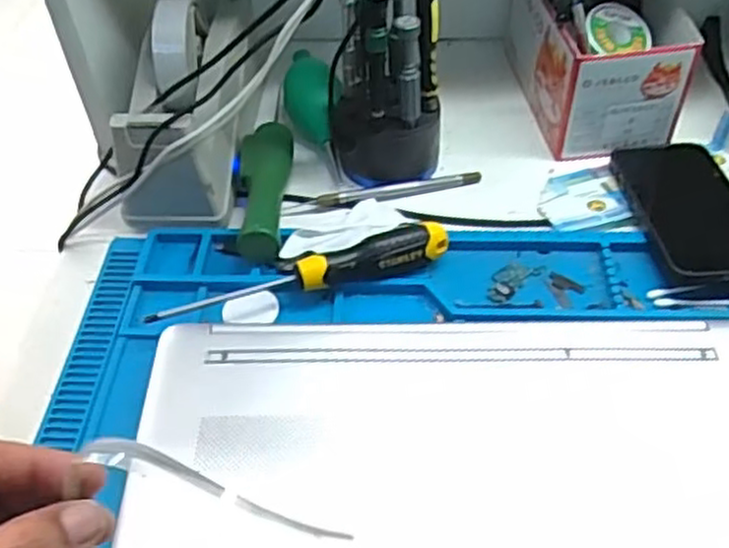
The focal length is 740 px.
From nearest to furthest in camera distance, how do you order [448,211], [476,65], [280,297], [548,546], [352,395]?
1. [548,546]
2. [352,395]
3. [280,297]
4. [448,211]
5. [476,65]

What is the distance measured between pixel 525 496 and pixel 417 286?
6.78 inches

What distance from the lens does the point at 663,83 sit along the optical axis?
558 mm

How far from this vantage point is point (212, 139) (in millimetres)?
531

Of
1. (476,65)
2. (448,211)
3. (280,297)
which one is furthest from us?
(476,65)

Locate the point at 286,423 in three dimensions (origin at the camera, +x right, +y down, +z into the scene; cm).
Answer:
(-4.5, 8.5, 42.2)

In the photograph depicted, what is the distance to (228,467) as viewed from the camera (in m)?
0.395

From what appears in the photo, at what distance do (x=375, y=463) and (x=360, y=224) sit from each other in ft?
0.630

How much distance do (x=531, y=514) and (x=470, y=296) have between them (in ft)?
0.549

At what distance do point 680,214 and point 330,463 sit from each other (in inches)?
14.26

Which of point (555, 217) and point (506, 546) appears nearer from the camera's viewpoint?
point (506, 546)

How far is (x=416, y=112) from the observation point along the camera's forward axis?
53.7cm

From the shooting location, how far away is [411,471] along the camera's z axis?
1.316 ft

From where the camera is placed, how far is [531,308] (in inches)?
19.39

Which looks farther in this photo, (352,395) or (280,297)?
(280,297)

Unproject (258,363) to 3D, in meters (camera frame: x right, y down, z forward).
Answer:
(-0.063, 0.053, 0.442)

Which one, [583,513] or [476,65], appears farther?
[476,65]

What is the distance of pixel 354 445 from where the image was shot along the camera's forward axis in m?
0.417

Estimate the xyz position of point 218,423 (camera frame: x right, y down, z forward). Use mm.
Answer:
(-82, 83, 413)

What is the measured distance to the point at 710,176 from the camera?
57.1cm

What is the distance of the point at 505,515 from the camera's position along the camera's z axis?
0.371m

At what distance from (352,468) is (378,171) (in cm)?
25.0

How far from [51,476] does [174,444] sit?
0.341ft
